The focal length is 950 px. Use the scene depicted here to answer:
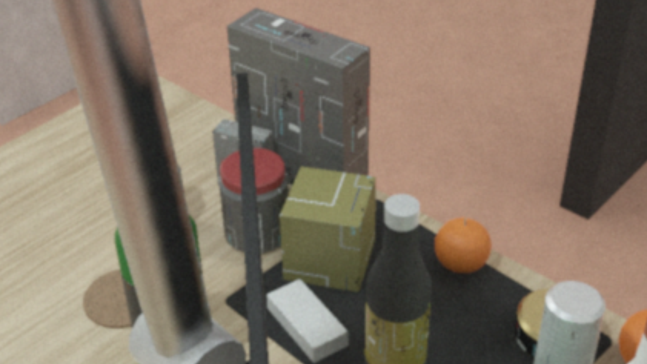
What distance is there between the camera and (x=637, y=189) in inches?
103.38

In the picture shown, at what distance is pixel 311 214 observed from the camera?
1028mm

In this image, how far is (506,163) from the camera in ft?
8.94

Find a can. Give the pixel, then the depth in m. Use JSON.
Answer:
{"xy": [566, 346], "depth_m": 0.877}

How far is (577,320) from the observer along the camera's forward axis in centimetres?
85.6

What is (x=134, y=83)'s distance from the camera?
22.62 inches

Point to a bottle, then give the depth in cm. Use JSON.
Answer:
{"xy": [397, 307], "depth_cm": 86.7}

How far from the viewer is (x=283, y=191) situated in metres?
1.08

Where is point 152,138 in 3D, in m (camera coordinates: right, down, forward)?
(-0.109, -0.028, 0.606)

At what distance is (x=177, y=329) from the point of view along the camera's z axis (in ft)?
2.36

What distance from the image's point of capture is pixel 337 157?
44.92 inches
